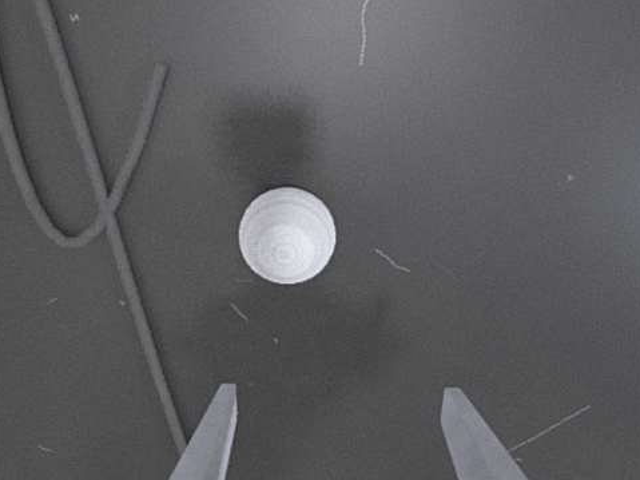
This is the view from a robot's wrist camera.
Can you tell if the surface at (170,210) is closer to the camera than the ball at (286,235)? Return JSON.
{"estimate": false}
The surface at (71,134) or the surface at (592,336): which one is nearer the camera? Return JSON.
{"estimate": "surface at (71,134)"}
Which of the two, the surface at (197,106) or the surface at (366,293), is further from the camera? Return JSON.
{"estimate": "surface at (366,293)"}
